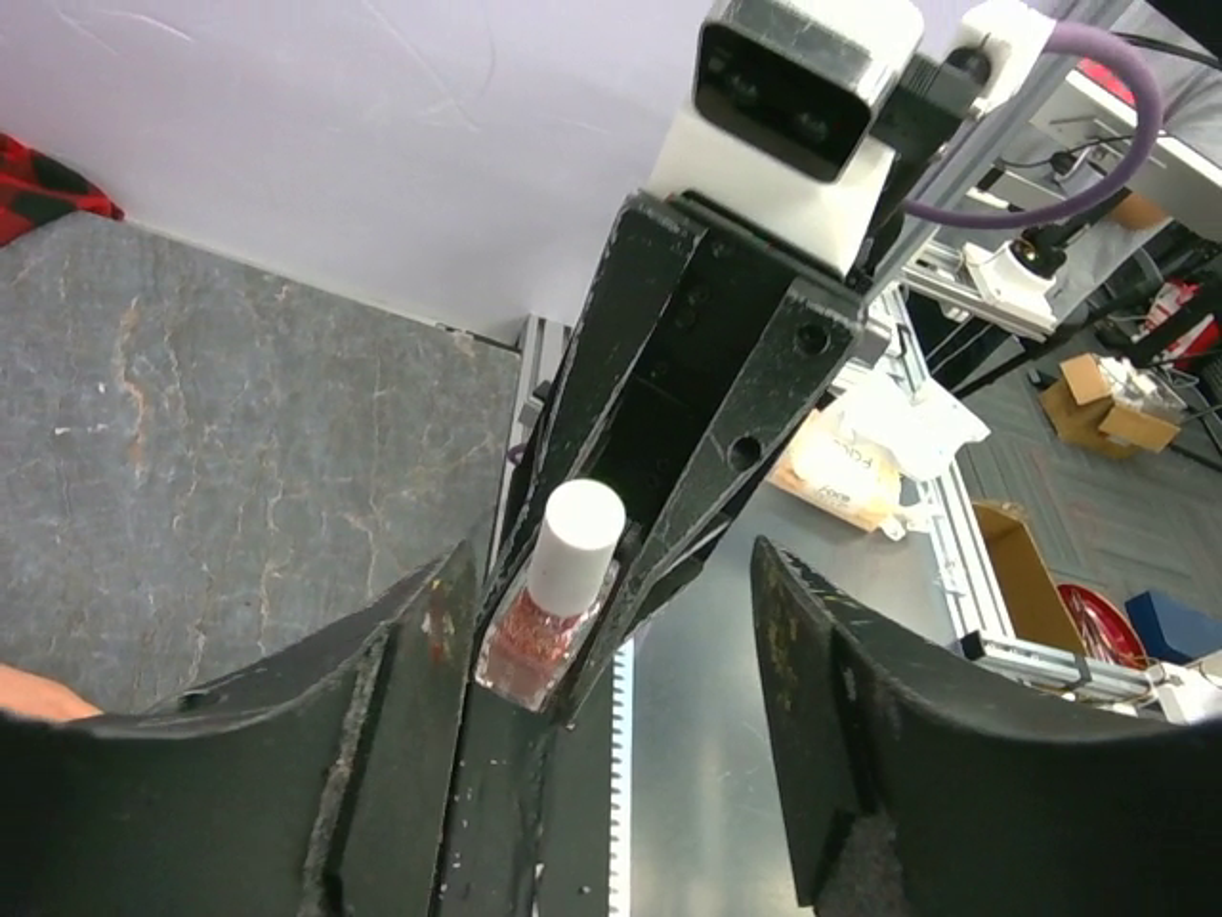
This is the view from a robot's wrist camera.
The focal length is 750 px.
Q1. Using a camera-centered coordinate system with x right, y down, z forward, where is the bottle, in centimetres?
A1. -1.5, 3.2, 15.9

